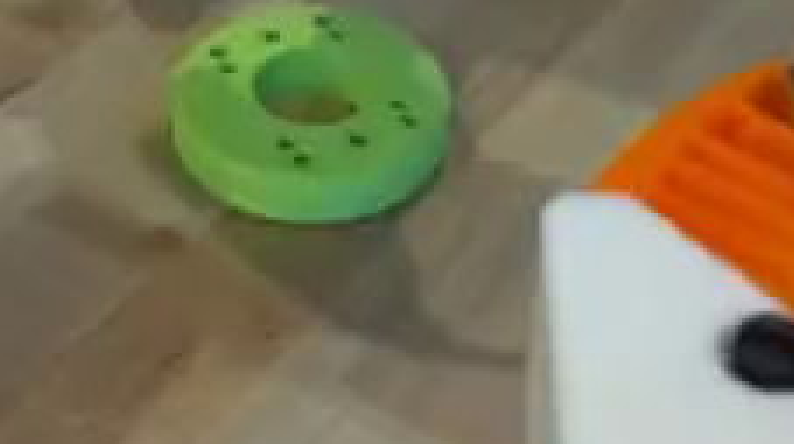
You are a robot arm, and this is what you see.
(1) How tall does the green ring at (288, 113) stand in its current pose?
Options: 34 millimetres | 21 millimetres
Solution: 21 millimetres
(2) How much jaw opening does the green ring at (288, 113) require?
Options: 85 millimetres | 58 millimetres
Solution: 85 millimetres
